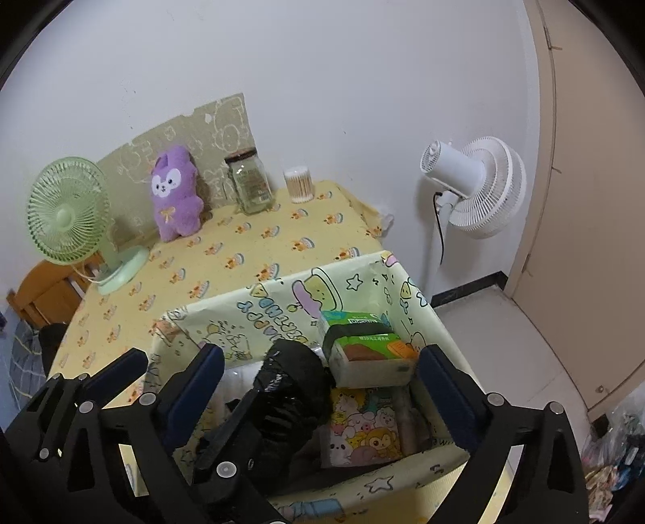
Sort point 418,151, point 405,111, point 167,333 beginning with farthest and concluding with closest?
point 418,151 → point 405,111 → point 167,333

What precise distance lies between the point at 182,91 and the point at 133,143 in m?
0.185

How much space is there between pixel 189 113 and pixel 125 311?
0.467m

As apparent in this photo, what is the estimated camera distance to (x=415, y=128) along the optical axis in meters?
0.567

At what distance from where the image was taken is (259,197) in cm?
50.5

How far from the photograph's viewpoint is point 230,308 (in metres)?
0.179

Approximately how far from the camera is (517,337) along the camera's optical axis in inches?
34.85

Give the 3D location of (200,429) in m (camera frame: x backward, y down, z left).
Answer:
(-0.155, 0.122, 0.097)

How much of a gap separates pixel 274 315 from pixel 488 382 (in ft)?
3.364

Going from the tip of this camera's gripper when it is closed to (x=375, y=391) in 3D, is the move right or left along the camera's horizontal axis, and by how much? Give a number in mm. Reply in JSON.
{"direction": "right", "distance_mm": 36}

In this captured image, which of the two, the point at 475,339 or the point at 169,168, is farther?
the point at 475,339

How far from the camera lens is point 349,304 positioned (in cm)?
20.1

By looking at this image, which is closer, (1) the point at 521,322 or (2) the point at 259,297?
(2) the point at 259,297

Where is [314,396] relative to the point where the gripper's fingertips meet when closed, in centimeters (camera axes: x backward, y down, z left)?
(-0.1, 3.1, 0.5)

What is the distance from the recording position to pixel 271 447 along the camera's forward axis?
10.0 centimetres

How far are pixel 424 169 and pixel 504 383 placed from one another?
2.964 ft

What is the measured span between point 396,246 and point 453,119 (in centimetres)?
47.2

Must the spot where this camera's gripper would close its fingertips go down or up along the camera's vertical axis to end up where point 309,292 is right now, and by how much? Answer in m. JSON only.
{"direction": "up", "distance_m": 0.026}

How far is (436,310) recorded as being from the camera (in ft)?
3.660

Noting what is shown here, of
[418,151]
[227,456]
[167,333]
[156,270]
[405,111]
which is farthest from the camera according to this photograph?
[418,151]

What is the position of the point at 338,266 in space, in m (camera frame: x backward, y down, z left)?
(-0.183, -0.008, -0.013)

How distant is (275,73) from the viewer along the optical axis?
16.80 inches

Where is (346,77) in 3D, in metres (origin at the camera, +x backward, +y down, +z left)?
(-0.460, -0.488, -0.062)

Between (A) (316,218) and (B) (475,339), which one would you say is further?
(B) (475,339)

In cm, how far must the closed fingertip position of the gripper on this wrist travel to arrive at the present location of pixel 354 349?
2.8

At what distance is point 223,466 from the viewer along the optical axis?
0.204 feet

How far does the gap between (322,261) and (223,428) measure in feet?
0.946
